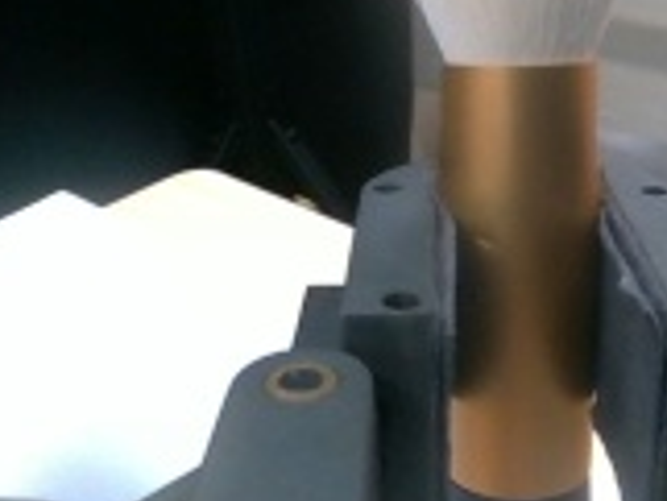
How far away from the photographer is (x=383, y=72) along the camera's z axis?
137.5 cm

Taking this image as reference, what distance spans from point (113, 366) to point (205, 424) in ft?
0.227

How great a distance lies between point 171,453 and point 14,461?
6.6 cm

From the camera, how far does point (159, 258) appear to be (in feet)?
1.708

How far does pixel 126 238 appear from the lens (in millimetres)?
548

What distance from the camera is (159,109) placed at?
5.425 feet

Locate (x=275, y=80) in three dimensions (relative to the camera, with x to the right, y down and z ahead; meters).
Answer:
(-0.099, -0.302, 1.600)

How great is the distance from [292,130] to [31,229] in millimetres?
1085

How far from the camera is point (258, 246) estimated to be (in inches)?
21.96

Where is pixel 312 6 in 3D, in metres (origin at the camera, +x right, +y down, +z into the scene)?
(-0.030, -0.390, 1.421)

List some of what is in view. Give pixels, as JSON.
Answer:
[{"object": "makeup brush", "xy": [519, 105]}]

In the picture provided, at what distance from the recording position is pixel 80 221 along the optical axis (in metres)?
0.572

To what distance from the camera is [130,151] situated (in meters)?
1.636

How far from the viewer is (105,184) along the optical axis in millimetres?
1623

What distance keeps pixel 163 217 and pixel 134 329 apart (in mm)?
154
